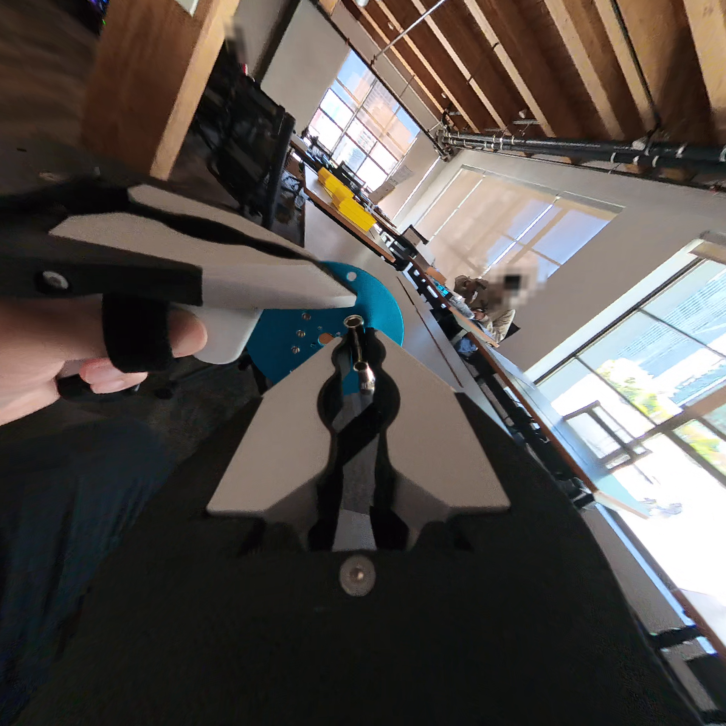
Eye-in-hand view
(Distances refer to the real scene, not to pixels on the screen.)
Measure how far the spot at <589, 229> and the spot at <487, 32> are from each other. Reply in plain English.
I get 2.734 meters.

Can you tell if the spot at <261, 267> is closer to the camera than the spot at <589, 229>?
Yes

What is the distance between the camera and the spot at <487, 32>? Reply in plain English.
Around 3.691 meters.

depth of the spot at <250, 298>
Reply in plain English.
0.113 meters, roughly.

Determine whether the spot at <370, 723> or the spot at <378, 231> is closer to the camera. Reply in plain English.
the spot at <370, 723>

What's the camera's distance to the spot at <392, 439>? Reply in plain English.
The depth is 0.080 meters.

